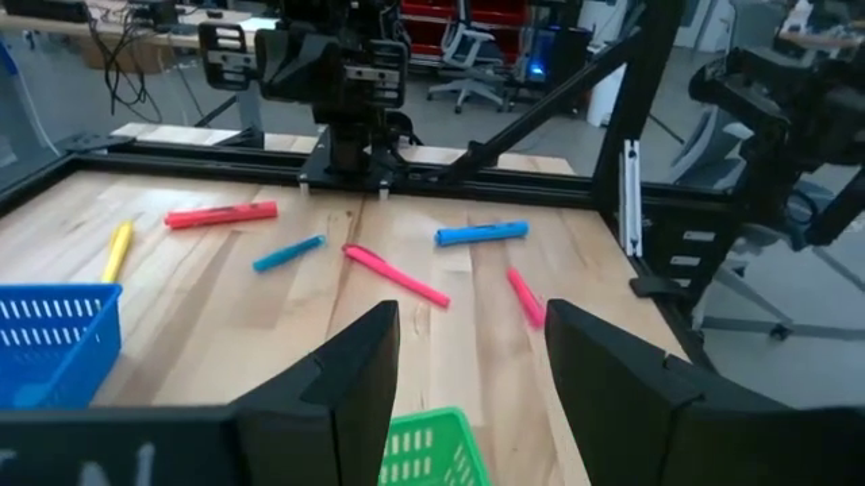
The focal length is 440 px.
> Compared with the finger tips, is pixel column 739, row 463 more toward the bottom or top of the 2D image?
Pixel column 739, row 463 is nearer the bottom of the 2D image than the finger tips.
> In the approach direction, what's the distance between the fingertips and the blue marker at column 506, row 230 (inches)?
Something like 16.5 in.
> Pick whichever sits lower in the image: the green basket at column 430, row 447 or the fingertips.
The green basket at column 430, row 447 is lower in the image.
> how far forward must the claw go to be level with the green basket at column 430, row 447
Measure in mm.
Approx. 118 mm.
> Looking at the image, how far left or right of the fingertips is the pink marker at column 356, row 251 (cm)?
It's 9.9 cm left.
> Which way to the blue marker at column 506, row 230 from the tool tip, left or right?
Right, that's it.
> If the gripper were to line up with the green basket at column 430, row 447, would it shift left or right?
Left for the green basket at column 430, row 447.
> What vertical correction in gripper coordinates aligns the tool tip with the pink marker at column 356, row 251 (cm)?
The up/down move of the end effector in its own frame that lines it up with the pink marker at column 356, row 251 is 11.3 cm down.
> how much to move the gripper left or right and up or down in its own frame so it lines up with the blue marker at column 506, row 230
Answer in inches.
The sideways and vertical offset from the gripper's axis to the blue marker at column 506, row 230 is 2.9 in right and 4.3 in down.
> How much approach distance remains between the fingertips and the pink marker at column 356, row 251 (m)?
That'd be 0.352 m.
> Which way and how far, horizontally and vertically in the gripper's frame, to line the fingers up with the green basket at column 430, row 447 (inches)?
Move the gripper 0.6 in left and 6.2 in down.
